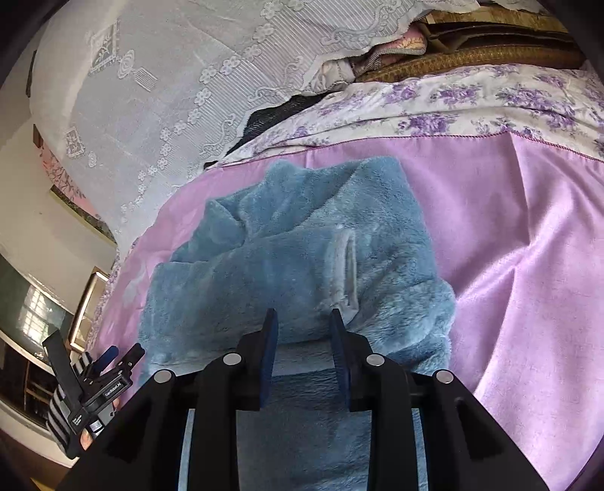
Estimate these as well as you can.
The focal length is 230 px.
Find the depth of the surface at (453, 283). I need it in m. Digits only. 0.117
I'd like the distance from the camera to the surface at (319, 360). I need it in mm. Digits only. 125
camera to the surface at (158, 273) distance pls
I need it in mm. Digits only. 290
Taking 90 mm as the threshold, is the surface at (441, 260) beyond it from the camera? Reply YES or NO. YES
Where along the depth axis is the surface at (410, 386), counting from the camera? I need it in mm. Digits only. 70
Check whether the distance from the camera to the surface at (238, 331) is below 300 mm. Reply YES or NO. YES
